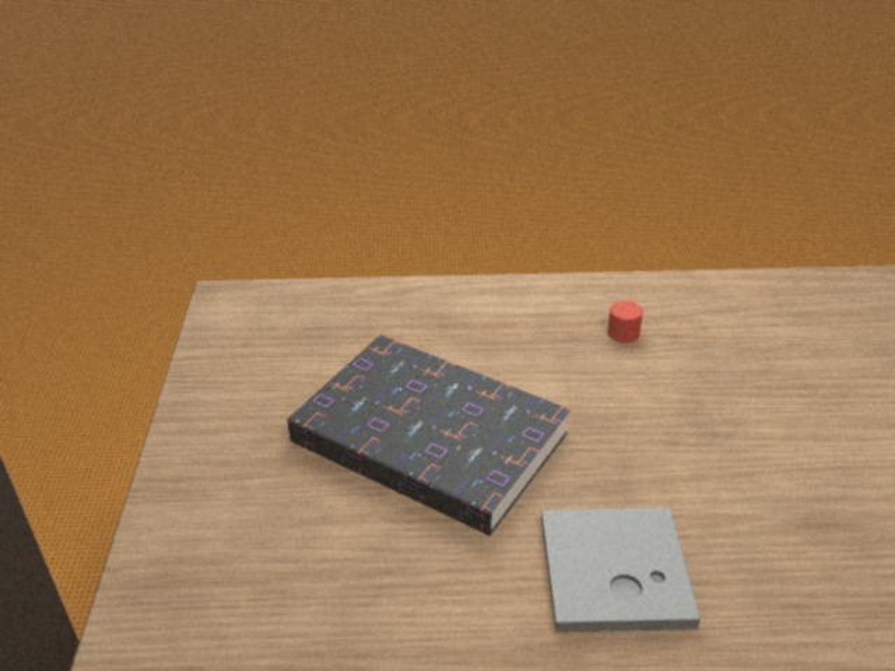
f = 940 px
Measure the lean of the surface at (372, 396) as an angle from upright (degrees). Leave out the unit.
90

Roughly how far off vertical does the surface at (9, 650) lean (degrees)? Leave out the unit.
0

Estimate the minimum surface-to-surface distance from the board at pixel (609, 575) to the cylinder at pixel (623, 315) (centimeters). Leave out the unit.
20.8

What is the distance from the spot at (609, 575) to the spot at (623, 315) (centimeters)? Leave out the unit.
28.0

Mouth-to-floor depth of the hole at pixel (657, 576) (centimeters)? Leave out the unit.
0.5

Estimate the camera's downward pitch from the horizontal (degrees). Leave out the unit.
38

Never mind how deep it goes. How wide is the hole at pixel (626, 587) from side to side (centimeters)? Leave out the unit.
2.2

